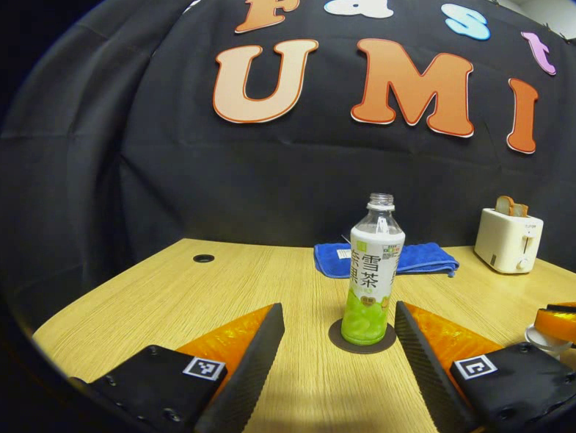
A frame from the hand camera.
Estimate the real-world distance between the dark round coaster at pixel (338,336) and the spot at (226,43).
It comes to 508 millimeters.
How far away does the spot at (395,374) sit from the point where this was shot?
The depth is 102 millimeters.
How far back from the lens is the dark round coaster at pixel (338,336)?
The dark round coaster at pixel (338,336) sits about 149 millimeters away.
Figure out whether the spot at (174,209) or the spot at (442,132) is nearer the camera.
The spot at (442,132) is nearer the lens.
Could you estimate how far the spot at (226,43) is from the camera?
It's 309 millimeters away.
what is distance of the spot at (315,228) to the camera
I'd estimate 353 millimeters.
